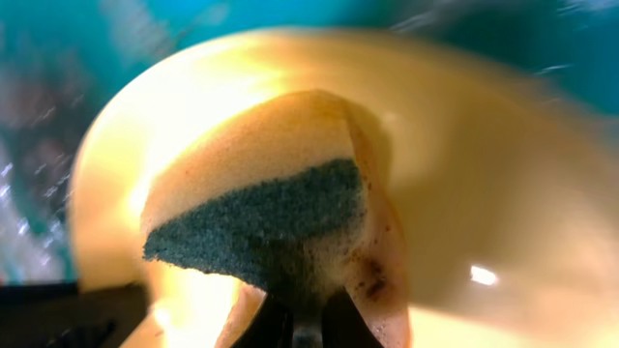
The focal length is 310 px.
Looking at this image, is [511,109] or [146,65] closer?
[511,109]

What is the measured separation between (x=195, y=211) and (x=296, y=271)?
36mm

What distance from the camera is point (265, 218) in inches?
3.51

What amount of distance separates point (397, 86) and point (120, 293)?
0.415 ft

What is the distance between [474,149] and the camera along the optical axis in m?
0.082

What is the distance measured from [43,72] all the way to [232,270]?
0.106 m

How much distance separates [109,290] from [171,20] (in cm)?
10.2

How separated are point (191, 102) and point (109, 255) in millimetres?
71

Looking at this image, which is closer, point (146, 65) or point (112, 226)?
point (146, 65)

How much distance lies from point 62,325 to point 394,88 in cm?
13.2

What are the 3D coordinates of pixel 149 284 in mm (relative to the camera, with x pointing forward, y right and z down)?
(135, -68, 48)

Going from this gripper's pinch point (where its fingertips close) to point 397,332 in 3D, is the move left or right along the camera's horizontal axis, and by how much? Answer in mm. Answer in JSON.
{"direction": "right", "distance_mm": 30}

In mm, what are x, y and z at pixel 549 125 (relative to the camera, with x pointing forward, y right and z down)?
(73, 57, -11)

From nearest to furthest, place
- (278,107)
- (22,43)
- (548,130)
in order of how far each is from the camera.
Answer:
(548,130), (278,107), (22,43)

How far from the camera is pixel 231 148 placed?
9.6cm

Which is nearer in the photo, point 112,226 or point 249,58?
point 249,58

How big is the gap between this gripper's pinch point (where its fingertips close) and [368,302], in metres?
0.020

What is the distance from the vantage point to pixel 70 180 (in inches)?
5.37

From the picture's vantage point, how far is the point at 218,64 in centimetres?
9.4

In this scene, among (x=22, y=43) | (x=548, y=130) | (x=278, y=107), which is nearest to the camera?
(x=548, y=130)

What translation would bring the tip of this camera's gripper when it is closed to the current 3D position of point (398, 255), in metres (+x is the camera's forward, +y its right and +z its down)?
(0.003, 0.029, -0.009)

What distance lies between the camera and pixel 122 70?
0.103 m

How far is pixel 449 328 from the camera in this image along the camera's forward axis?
0.102 m

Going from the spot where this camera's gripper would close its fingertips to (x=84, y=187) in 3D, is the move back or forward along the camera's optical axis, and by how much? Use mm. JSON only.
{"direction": "forward", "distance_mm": 22}

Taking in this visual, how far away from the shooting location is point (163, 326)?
0.460ft

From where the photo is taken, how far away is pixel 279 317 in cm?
6.6

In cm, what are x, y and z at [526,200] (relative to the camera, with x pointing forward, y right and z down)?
(8.2, 5.8, 0.7)
